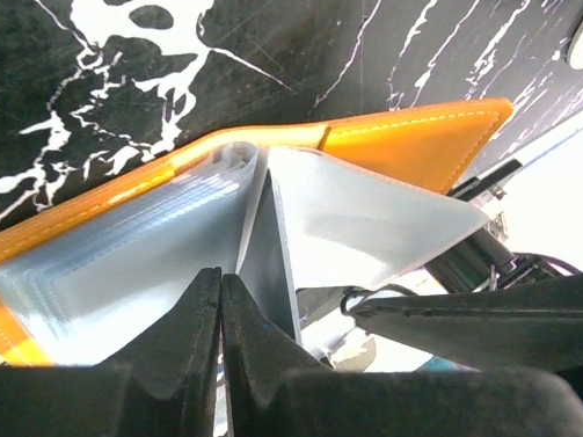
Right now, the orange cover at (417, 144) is seven centimetres from the gripper tips.
